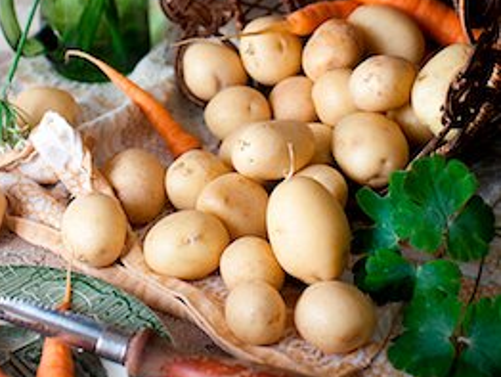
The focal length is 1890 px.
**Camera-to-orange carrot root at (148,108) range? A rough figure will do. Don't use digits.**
One hundred six centimetres

